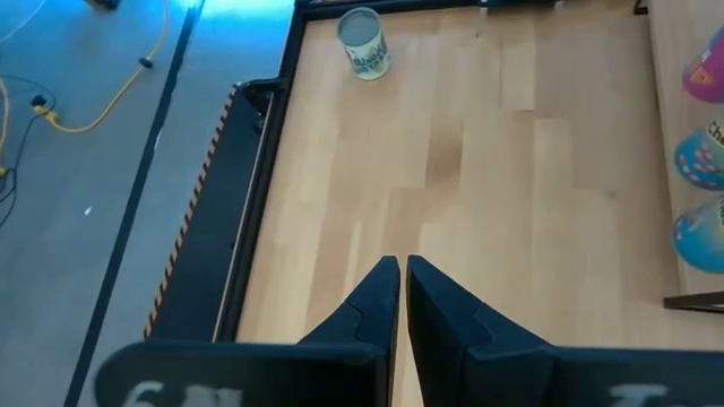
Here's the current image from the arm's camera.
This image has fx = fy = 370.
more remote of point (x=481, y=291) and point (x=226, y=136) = point (x=226, y=136)
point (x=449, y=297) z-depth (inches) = 3.0
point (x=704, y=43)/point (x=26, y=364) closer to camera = point (x=704, y=43)
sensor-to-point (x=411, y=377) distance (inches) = 17.3
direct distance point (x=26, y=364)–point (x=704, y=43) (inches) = 96.0
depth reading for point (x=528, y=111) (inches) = 19.9
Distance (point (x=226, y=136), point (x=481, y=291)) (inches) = 61.2
